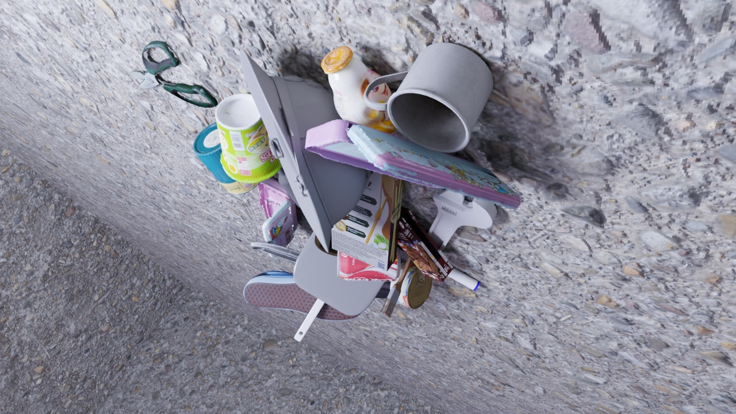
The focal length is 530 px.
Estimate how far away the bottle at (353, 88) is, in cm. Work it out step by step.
Edges: (344, 45), (372, 128)
Real span across the view ≈ 9.4 cm
Span in pixels = √((372 − 344)² + (128 − 45)²) = 88 px
Depth = focal length × real span / span in pixels = 530 × 9.4 / 88 = 56.6 cm
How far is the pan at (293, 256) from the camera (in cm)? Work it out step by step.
Edges: (253, 242), (388, 295)
Real span across the view ≈ 29.5 cm
Span in pixels = √((388 − 253)² + (295 − 242)²) = 145 px
Depth = focal length × real span / span in pixels = 530 × 29.5 / 145 = 107.8 cm
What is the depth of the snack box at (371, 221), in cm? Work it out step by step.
Edges: (375, 172), (375, 267)
Real span across the view ≈ 14.2 cm
Span in pixels = 267 − 172 = 95 px
Depth = focal length × real span / span in pixels = 530 × 14.2 / 95 = 79.2 cm
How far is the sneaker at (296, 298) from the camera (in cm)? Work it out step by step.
Edges: (243, 295), (355, 316)
Real span across the view ≈ 23.0 cm
Span in pixels = √((355 − 243)² + (316 − 295)²) = 114 px
Depth = focal length × real span / span in pixels = 530 × 23.0 / 114 = 106.9 cm
